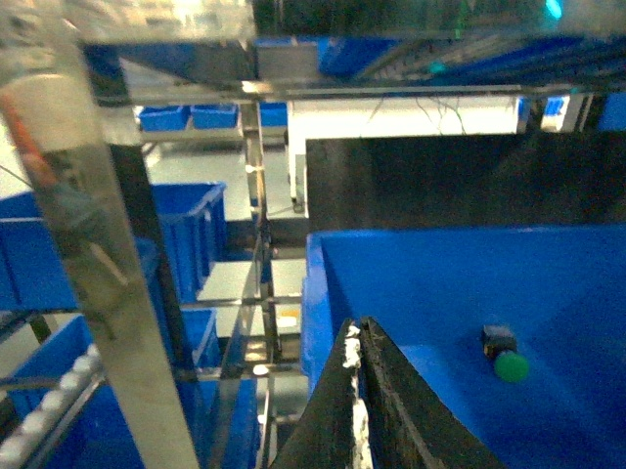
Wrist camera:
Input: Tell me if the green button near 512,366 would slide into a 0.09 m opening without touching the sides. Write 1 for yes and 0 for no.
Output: 1
